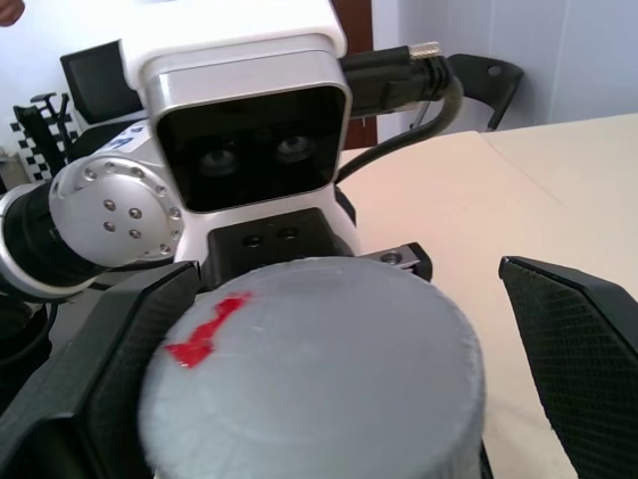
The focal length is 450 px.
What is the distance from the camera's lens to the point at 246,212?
0.126 metres

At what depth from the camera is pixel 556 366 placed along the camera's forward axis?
7.8cm

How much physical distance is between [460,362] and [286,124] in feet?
0.200

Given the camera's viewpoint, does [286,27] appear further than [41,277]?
No

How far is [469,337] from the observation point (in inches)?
2.58

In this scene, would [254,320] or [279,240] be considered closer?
[254,320]

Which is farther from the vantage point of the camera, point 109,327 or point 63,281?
point 63,281

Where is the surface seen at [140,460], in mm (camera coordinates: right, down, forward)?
(-27, 33, 65)

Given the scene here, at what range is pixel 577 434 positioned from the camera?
0.072 metres

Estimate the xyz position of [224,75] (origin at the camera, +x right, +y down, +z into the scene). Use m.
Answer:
(-0.019, -0.032, 0.088)

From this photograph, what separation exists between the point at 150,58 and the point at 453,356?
0.257ft

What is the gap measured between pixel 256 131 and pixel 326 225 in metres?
0.041

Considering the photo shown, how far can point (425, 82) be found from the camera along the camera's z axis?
11.4 centimetres

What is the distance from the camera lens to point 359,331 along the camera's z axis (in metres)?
0.066

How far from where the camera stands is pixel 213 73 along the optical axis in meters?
0.088

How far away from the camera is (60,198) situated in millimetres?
203

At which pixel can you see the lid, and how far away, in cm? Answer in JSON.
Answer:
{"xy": [312, 416], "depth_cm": 5.7}

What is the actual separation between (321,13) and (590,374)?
0.085m
